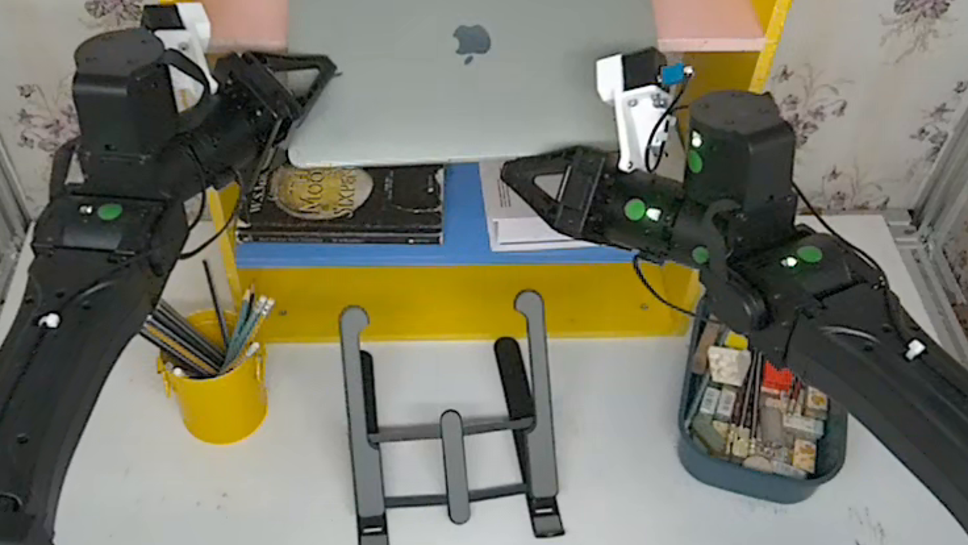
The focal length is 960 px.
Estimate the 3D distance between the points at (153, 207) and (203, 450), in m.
0.462
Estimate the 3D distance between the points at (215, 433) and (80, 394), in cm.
49.5
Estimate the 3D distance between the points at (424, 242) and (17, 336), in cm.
51.6
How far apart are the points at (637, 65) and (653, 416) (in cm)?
45.5
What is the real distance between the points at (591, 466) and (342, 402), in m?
0.270
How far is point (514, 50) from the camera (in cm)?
78.1
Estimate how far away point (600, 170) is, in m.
0.678
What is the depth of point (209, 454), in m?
1.012
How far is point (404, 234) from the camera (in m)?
0.998
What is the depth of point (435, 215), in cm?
101.3
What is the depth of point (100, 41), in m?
0.621
